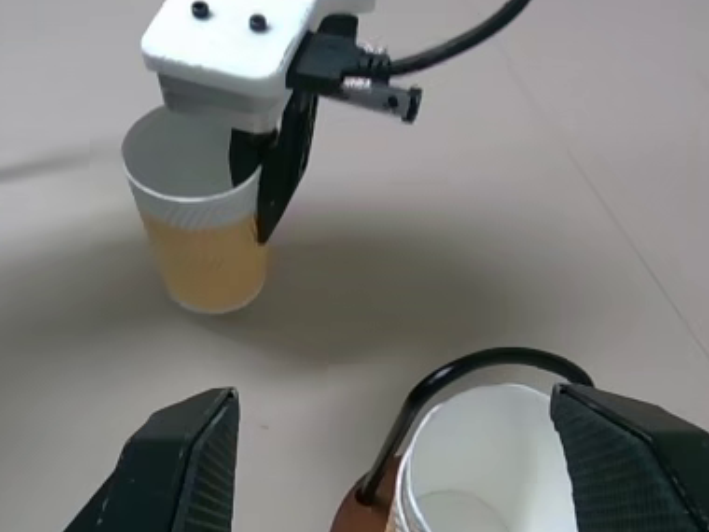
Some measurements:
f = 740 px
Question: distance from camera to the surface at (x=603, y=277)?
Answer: approx. 43.2cm

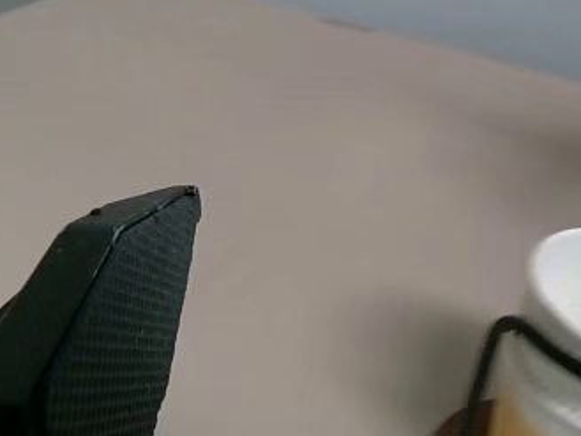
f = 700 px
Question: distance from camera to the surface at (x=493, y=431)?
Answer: approx. 28.5cm

